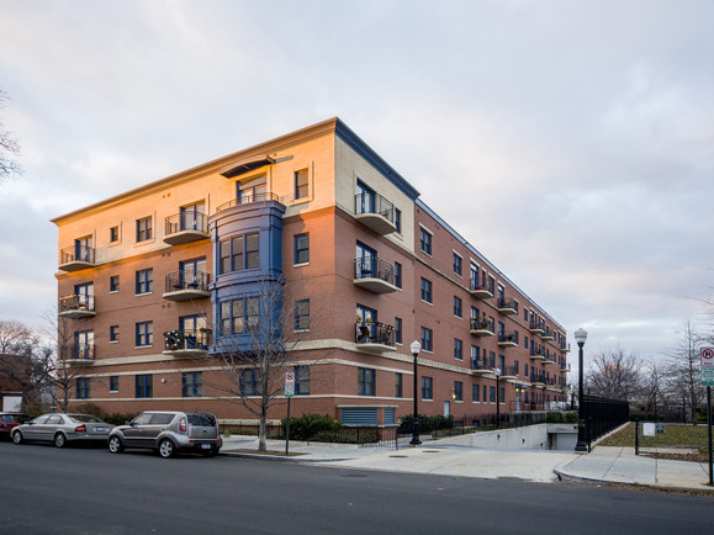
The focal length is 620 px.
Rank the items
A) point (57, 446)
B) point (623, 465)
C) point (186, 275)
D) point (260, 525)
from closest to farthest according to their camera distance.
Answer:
point (260, 525), point (623, 465), point (57, 446), point (186, 275)

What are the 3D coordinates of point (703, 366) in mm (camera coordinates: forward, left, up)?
(14170, -7882, -2258)

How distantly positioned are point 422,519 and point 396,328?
82.9ft

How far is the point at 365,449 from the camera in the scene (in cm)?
2362

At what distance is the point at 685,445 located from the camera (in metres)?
24.2

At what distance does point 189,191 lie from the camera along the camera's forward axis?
35.9 metres

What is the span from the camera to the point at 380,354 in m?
32.6

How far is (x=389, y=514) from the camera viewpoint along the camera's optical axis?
10.1 meters

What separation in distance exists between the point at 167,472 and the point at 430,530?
9.06 m

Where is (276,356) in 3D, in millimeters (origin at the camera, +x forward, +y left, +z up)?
(26417, 3454, -3847)

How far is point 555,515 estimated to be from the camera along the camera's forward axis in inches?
405

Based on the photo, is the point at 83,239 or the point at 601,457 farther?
the point at 83,239

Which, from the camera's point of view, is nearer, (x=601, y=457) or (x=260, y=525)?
(x=260, y=525)

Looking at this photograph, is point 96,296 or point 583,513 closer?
point 583,513

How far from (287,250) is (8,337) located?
57.5 metres

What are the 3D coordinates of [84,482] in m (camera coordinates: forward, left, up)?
(13.28, 5.94, -4.69)

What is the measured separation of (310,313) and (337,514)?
1995 centimetres

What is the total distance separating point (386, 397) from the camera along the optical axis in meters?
32.9

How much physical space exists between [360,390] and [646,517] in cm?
2103

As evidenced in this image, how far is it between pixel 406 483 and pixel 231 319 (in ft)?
60.2

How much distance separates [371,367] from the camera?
3182cm

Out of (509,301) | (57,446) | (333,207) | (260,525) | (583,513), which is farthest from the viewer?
(509,301)

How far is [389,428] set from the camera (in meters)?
27.6
